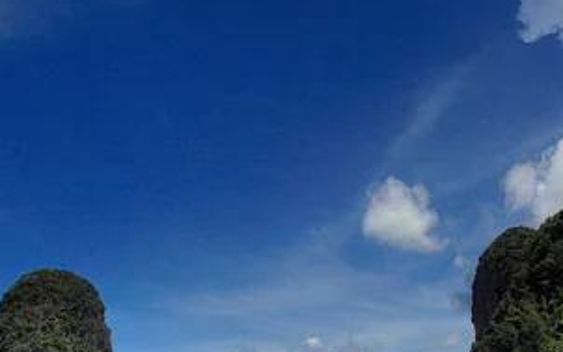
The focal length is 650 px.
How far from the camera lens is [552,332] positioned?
55.1 m

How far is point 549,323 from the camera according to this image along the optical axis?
2377 inches

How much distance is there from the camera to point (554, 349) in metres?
42.5

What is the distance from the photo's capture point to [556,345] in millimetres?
42516

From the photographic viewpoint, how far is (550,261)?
68.4 m
